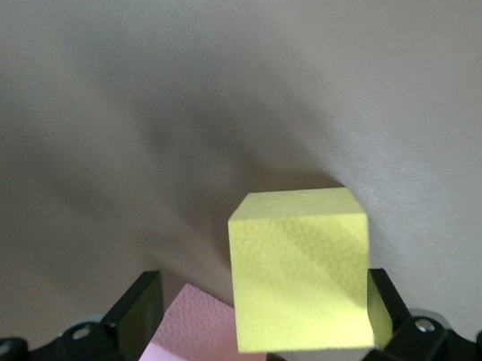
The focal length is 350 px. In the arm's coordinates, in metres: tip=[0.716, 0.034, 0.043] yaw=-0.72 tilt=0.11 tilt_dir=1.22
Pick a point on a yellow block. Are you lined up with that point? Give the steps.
Yellow block: pixel (299, 242)
Where the gripper would land: (266, 274)
Gap right in the picture ≈ 0.015 m
Gap up in the picture ≈ 0.020 m
Picture right, in the arm's axes = (cos(yaw), sin(yaw)) = (cos(-0.72), sin(-0.72)) = (0.752, -0.659)
Picture up, in the arm's axes = (-sin(yaw), cos(yaw)) = (0.659, 0.752)
Move = gap right × picture right + gap up × picture up = 0.015 × (0.752, -0.659) + 0.020 × (0.659, 0.752) = (0.024, 0.005) m
Target = tip + move = (0.716, 0.034) + (0.024, 0.005) = (0.740, 0.039) m
Distance to move = √(0.024² + 0.005²) = 0.025 m
Lined up (within 0.02 m)? 0.025 ≥ 0.02, so no
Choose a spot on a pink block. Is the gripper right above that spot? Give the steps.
Pink block: pixel (195, 332)
Where the gripper would land: (266, 274)
Gap right in the picture ≈ -0.042 m
Gap up in the picture ≈ -0.043 m
Picture right, in the arm's axes = (cos(yaw), sin(yaw)) = (cos(-0.72), sin(-0.72)) = (0.752, -0.659)
Picture up, in the arm's axes = (-sin(yaw), cos(yaw)) = (0.659, 0.752)
Move = gap right × picture right + gap up × picture up = -0.042 × (0.752, -0.659) + (-0.043) × (0.659, 0.752) = (-0.060, -0.005) m
Target = tip + move = (0.716, 0.034) + (-0.060, -0.005) = (0.656, 0.029) m
Distance to move = √((-0.060)² + (-0.005)²) = 0.060 m
Lined up (within 0.02 m)? 0.060 ≥ 0.02, so no
